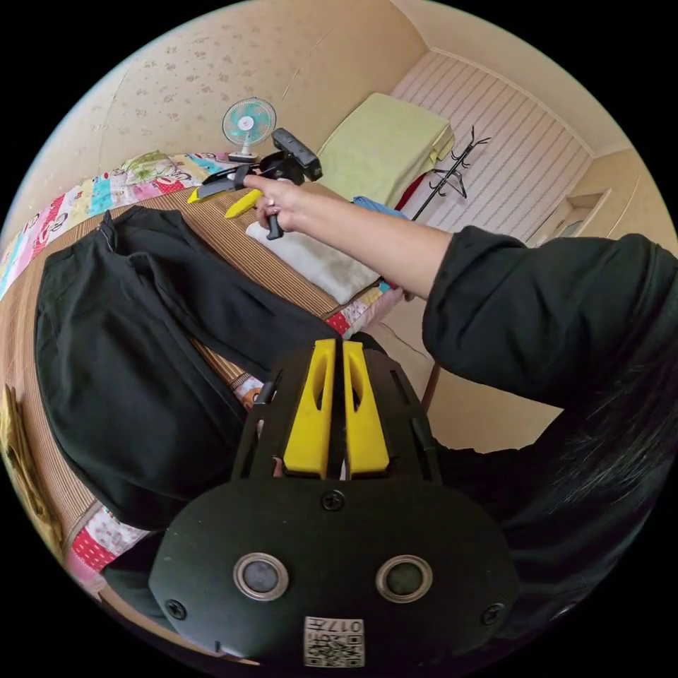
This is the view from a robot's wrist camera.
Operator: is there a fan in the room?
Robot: yes, there's a small fan near the wall.
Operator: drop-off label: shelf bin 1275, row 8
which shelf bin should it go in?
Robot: bin 1275
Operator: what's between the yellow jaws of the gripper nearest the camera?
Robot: nothing that i can see
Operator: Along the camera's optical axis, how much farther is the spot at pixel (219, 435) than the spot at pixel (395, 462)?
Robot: 14.3 centimetres
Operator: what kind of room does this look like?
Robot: a bedroom
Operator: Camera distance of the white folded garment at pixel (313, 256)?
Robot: 42.7 centimetres
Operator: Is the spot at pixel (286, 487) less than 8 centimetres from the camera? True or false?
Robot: true
